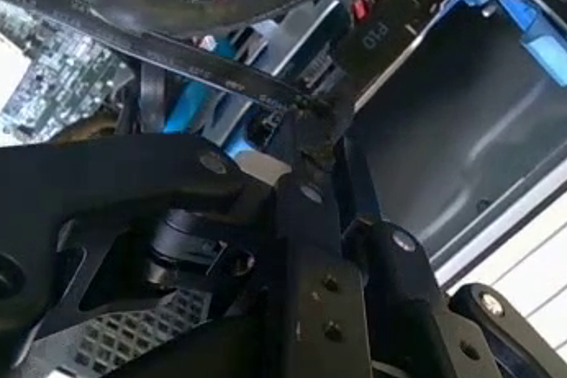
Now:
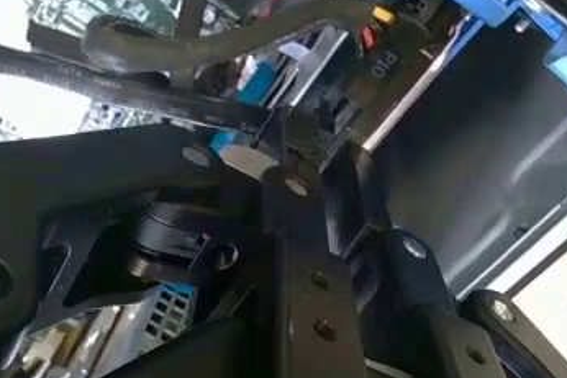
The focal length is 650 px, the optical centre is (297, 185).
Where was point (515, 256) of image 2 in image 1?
[479, 226]
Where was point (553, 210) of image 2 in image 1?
[516, 184]
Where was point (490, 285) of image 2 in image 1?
[456, 254]
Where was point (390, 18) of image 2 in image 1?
out of view
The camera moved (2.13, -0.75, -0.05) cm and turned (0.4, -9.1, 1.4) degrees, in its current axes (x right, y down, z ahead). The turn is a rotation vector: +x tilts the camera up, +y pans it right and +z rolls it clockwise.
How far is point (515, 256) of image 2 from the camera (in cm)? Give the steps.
Match in image 1: (479, 226)
Lens distortion: small
With the camera's turn undone = (479, 226) rotated by (-0.4, 9.1, -1.4) degrees = (598, 227)
Shift in x = 598 - 515 = 83 px
Pixels from centre = 598 - 297 = 301 px
Depth = (focal length * move right - pixels from centre * move ahead) / shift = (650 * 2.13 - 301 * (-0.05)) / 83 = (1384.5 - (-15.05)) / 83 = 1399.55 / 83 = 16.9 cm
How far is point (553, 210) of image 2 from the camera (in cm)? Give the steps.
Match in image 1: (516, 184)
Lens distortion: small
With the camera's turn undone = (516, 184) rotated by (-0.4, 9.1, -1.4) degrees = (638, 182)
Shift in x = 638 - 553 = 85 px
Pixels from centre = 638 - 297 = 341 px
Depth = (focal length * move right - pixels from centre * move ahead) / shift = (650 * 2.13 - 341 * (-0.05)) / 85 = (1384.5 - (-17.05)) / 85 = 1401.55 / 85 = 16.5 cm
